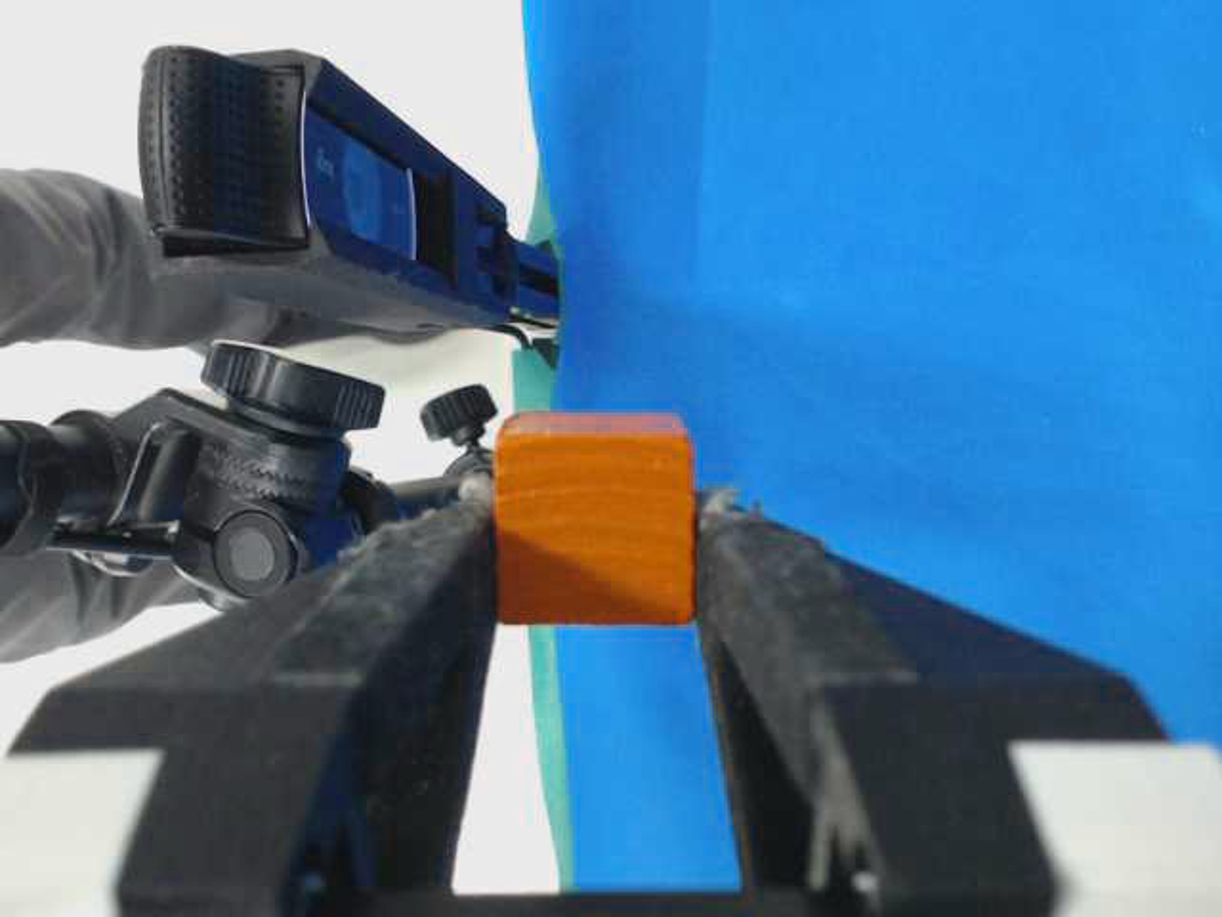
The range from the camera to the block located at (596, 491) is 15.1 cm.
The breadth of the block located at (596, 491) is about 2.4 cm.
